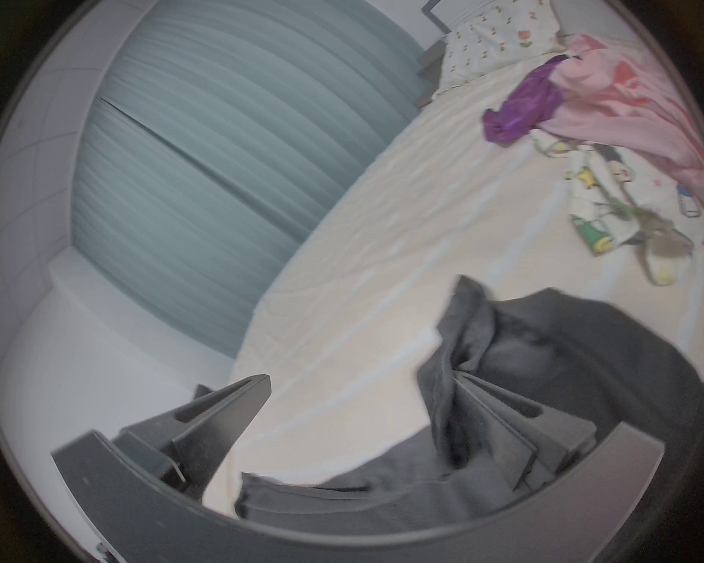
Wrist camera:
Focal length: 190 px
camera to point (249,276) distance pls
1.440 m.

Note to self: check how much farther point (212,338) is from the camera than point (288,184).
0.651 m.

What's the camera depth reading for point (244,177)?
1.044 m.

I need to know: is point (364,212) over 0.9 m from the camera? Write 1 for yes and 0 for no.
0

Work out which of point (391,113) and point (342,420) is closer to the camera.
Point (342,420).

